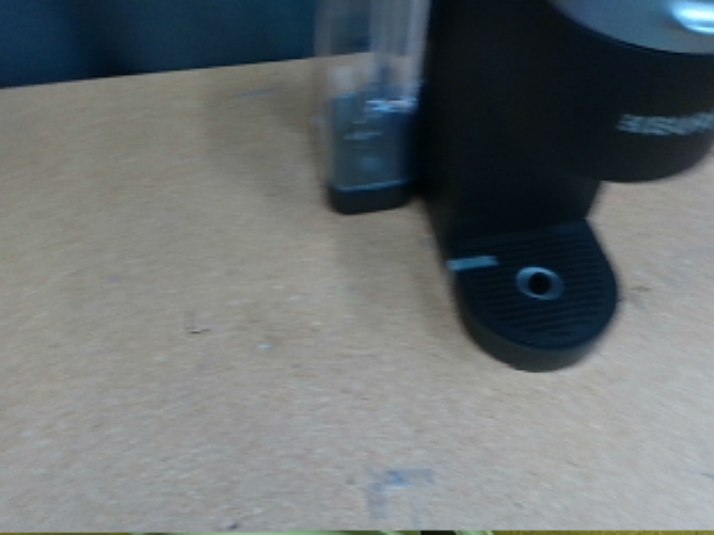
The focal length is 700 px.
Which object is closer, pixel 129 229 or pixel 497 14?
pixel 497 14

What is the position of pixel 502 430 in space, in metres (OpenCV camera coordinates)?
(0.099, 0.112, 0.477)

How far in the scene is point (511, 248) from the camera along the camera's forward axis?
53.4cm

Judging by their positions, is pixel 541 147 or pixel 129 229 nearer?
pixel 541 147

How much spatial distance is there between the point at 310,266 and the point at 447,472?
194mm

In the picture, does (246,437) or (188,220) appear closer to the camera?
(246,437)

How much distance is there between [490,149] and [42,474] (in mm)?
360

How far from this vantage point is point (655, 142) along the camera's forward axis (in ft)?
1.060

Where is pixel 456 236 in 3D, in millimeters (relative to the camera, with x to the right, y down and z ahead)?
(76, -24, 534)

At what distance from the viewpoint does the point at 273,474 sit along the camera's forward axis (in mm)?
458

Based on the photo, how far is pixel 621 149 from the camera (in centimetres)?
32.9

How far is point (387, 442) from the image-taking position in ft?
1.547

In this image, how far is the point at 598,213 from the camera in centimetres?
59.4

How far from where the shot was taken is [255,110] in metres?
0.669

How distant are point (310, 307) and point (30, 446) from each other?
210mm

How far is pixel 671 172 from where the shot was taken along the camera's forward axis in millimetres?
341

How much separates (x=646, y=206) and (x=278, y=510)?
15.47 inches

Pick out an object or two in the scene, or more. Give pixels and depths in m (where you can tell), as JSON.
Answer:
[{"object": "clear water tank", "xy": [371, 108]}, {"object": "drip tray", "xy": [538, 286], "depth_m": 0.516}]
